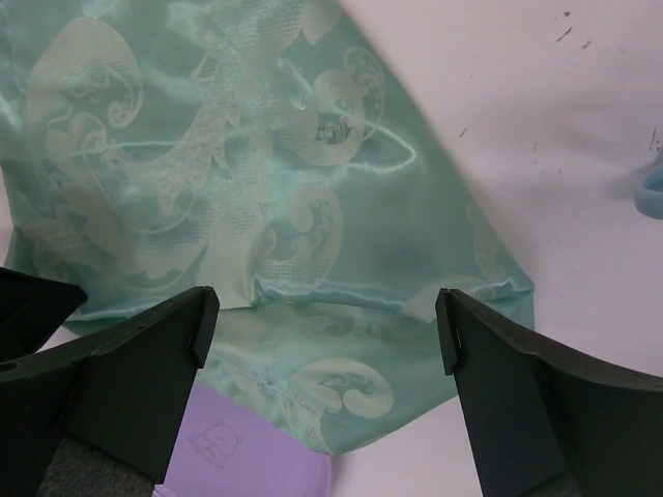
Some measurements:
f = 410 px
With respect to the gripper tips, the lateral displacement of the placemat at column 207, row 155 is 3.4 inches left.
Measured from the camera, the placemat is 11.0 inches away.
